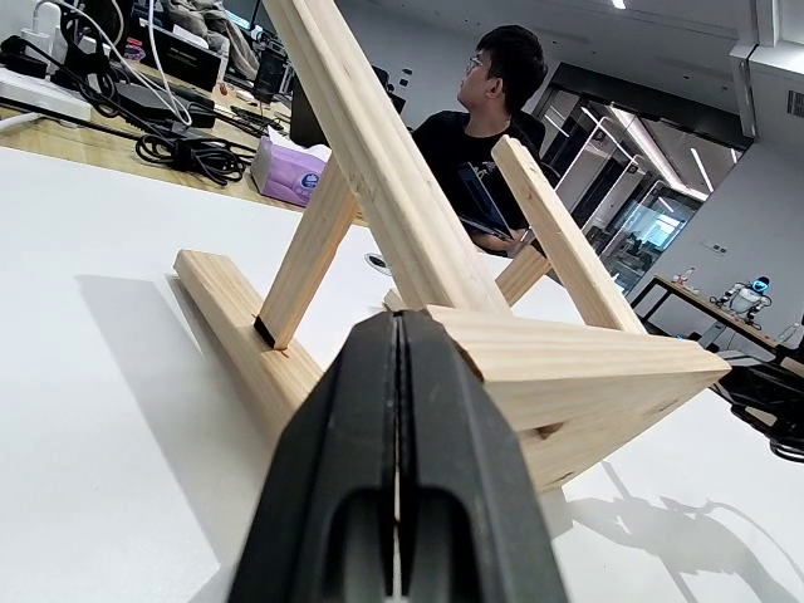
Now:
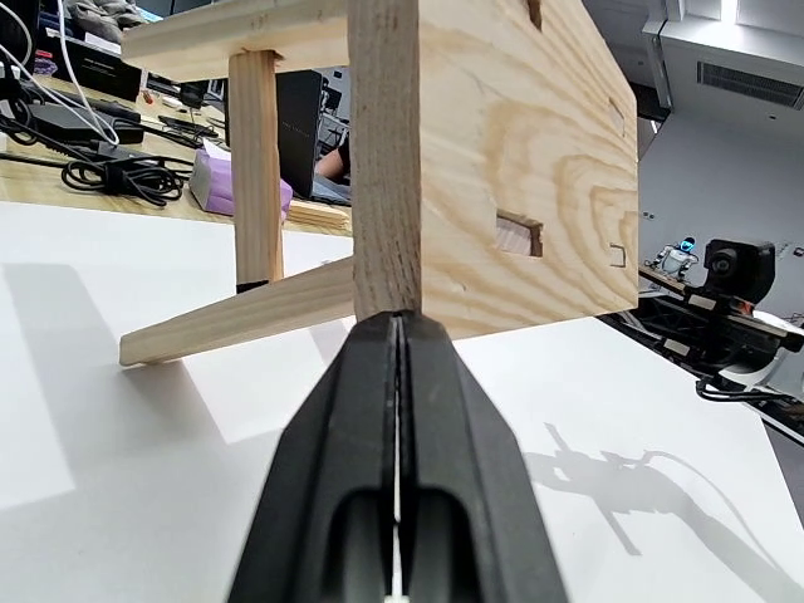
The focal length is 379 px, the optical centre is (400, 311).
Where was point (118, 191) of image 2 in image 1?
[186, 168]
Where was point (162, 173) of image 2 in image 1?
[227, 156]
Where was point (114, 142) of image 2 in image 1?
[187, 123]
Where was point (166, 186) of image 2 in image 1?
[229, 168]
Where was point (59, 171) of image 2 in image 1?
[134, 143]
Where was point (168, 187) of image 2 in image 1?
[231, 169]
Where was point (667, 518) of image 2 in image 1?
[732, 578]
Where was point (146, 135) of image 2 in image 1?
[217, 121]
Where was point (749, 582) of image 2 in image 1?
out of view
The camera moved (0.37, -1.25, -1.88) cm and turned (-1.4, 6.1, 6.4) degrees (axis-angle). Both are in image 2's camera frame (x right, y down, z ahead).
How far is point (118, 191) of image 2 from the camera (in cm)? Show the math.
In image 1: (186, 168)
Lens distortion: small
With the camera's turn undone = (186, 168) rotated by (1.4, -6.1, -6.4) degrees = (110, 176)
Shift in y = 176 - 191 = -15 px
Pixels from centre = 176 - 311 = -135 px
Depth = (focal length × move down - pixels from centre × move ahead) / shift = (379 × (-1.25) - (-135) × (-1.88)) / (-15) = (-473.75 - 253.8) / (-15) = -727.55 / (-15) = 48.5 cm
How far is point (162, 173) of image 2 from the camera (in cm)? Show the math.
In image 1: (227, 156)
Lens distortion: small
With the camera's turn undone = (227, 156) rotated by (1.4, -6.1, -6.4) degrees = (155, 159)
Shift in y = 159 - 173 = -14 px
Pixels from centre = 159 - 311 = -152 px
Depth = (focal length × move down - pixels from centre × move ahead) / shift = (379 × (-1.25) - (-152) × (-1.88)) / (-14) = (-473.75 - 285.76) / (-14) = -759.51 / (-14) = 54.3 cm
